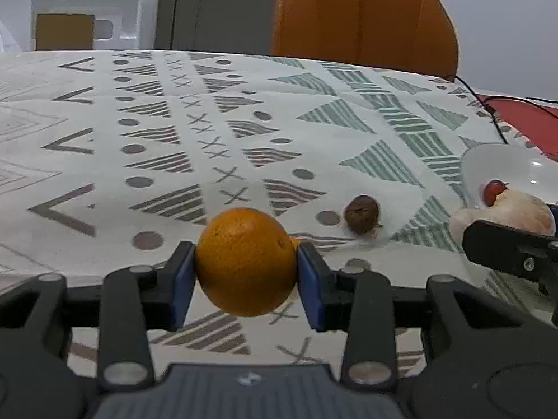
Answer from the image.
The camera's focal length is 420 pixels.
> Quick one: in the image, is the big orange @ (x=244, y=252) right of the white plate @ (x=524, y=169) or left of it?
Left.
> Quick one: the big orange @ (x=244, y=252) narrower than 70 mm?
Yes.
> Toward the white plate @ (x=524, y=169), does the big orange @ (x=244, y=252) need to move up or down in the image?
Up.
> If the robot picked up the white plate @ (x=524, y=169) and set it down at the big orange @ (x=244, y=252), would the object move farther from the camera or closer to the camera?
Closer.
